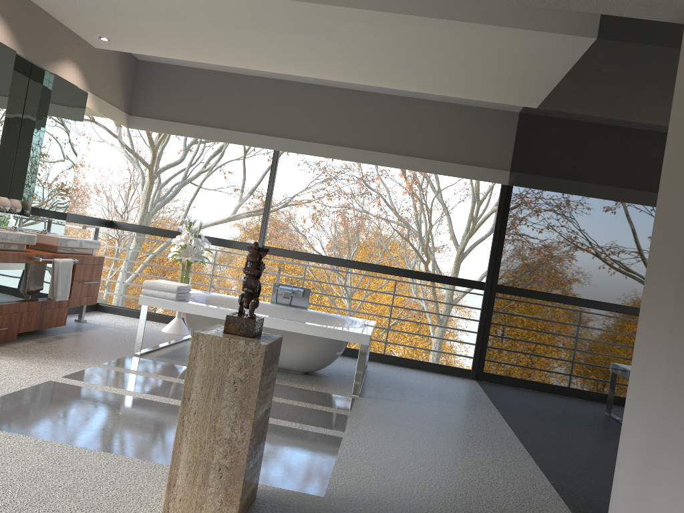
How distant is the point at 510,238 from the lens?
5.84m

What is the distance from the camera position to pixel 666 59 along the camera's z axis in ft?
8.89

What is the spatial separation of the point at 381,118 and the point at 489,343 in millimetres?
2740

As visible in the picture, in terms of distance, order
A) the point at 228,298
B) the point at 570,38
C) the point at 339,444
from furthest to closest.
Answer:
1. the point at 228,298
2. the point at 570,38
3. the point at 339,444

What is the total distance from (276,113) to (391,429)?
4129 mm

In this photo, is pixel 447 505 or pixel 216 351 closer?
pixel 216 351

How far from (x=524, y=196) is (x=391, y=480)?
3.33 metres

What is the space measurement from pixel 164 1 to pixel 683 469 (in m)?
4.42

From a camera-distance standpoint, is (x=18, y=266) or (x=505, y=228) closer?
(x=18, y=266)

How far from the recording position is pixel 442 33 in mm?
4257

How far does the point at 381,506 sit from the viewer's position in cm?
265

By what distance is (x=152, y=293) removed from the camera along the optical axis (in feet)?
16.1

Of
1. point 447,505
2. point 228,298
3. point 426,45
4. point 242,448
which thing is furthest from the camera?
point 228,298

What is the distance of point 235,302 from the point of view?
6.01 meters

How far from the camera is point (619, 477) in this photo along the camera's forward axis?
248 centimetres

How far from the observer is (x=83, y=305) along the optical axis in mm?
6060

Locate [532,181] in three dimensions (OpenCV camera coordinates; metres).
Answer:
(1.69, -0.62, 5.26)

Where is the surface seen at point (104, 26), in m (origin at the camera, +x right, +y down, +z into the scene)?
(-2.13, -2.01, 5.32)

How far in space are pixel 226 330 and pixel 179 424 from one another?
39cm

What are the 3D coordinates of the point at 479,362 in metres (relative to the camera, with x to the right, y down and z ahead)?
(1.50, 1.22, 6.45)

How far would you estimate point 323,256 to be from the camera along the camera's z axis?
6.73 meters

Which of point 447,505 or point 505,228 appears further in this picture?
point 505,228

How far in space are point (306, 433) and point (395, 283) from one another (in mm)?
6580
